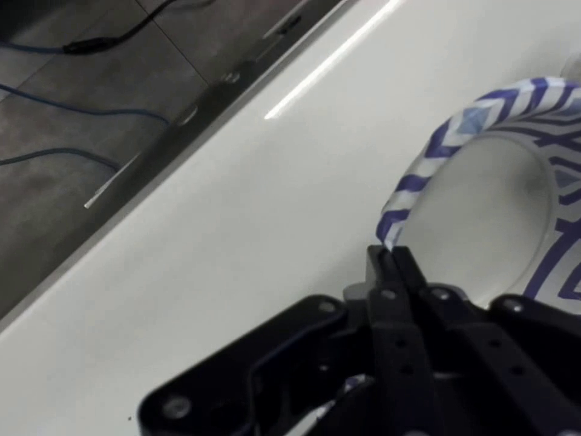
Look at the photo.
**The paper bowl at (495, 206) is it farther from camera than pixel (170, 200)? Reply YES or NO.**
YES

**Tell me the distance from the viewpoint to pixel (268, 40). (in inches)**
Pixel (268, 40) sits about 13.2 inches away.

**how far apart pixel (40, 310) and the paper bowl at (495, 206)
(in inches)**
It's about 11.5 inches.

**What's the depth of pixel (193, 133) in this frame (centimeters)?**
It's roughly 29.6 centimeters from the lens.

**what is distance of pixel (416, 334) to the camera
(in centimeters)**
Pixel (416, 334) sits about 10.1 centimeters away.

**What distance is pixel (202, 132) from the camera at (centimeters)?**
I'd say 28.7 centimeters.

